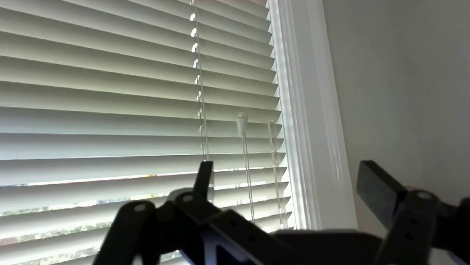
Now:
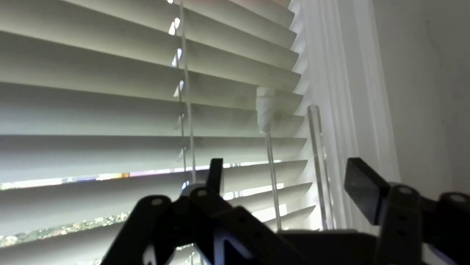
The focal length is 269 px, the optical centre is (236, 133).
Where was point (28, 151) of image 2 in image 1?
[137, 140]
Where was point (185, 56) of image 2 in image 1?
[202, 95]
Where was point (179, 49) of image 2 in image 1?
[200, 91]
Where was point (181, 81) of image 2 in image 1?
[201, 109]
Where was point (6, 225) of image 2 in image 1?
[130, 169]
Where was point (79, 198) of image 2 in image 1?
[155, 162]
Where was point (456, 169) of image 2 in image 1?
[426, 170]
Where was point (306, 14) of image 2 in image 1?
[280, 62]
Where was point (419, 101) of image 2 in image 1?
[389, 114]
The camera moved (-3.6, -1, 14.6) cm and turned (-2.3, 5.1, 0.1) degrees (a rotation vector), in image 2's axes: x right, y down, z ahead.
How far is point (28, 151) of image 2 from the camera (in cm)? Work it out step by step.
In image 1: (137, 140)
Lens distortion: small
Without the rotation = (137, 140) rotated by (2.3, -5.1, -0.1) degrees = (109, 129)
Disparity in x = 109 - 28 = 81 px
Pixels from centre = 109 - 236 = -127 px
Depth = (focal length × move right - pixels from centre × move ahead) / disparity = (269 × (-3.6) - (-127) × 14.6) / 81 = (-968.4 - (-1854.2)) / 81 = 885.8 / 81 = 10.9 cm
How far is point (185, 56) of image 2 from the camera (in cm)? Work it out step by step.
In image 1: (202, 95)
Lens distortion: small
Without the rotation = (202, 95) rotated by (2.3, -5.1, -0.1) degrees = (177, 83)
Disparity in y = 83 - 56 = 27 px
Pixels from centre = 83 - 133 = -50 px
Depth = (focal length × move down - pixels from centre × move ahead) / disparity = (269 × (-1) - (-50) × 14.6) / 27 = (-269 - (-730)) / 27 = 461 / 27 = 17.1 cm
